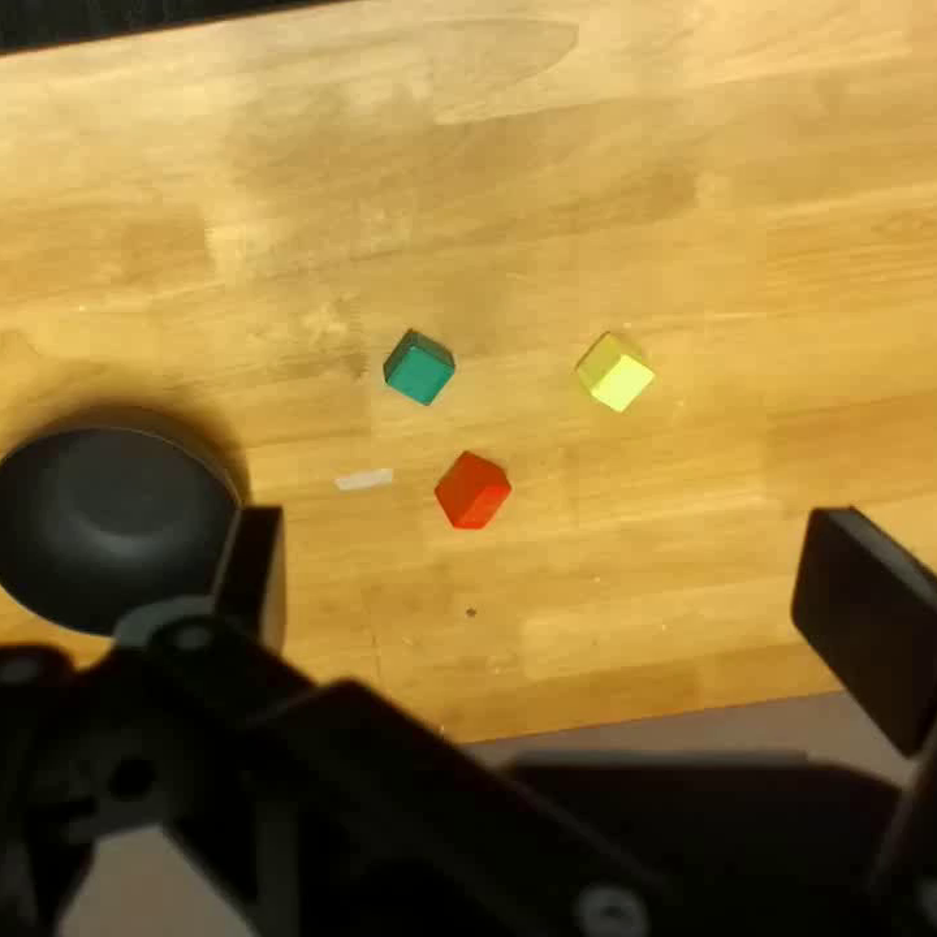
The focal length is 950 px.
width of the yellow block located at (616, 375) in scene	4.4 cm
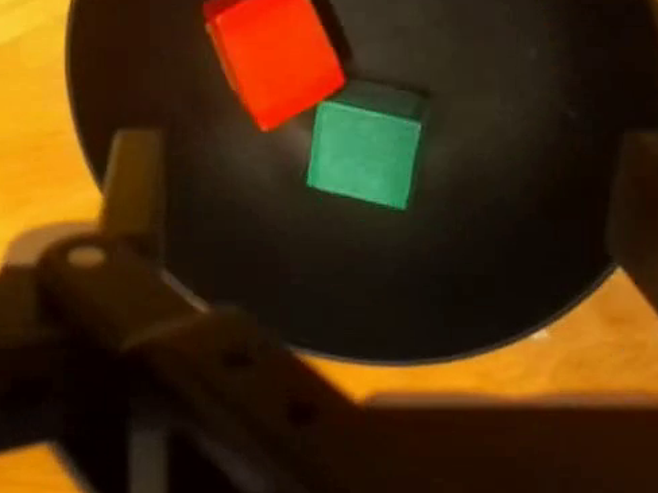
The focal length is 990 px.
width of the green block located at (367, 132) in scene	3.5 cm
